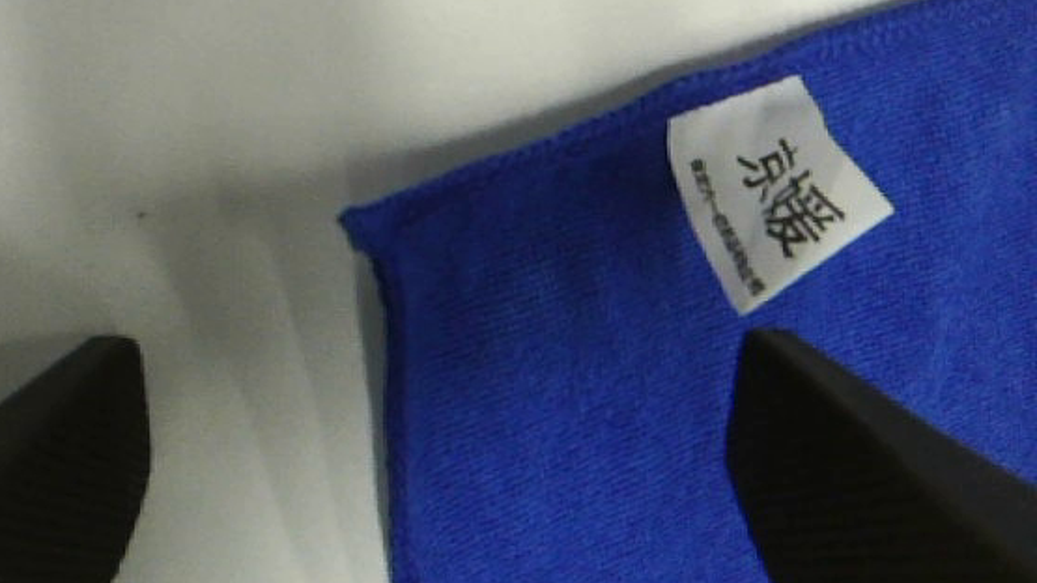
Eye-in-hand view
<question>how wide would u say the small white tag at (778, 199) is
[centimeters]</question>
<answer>Close to 2.5 cm.</answer>
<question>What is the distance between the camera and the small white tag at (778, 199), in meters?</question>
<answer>It's 0.146 m away.</answer>
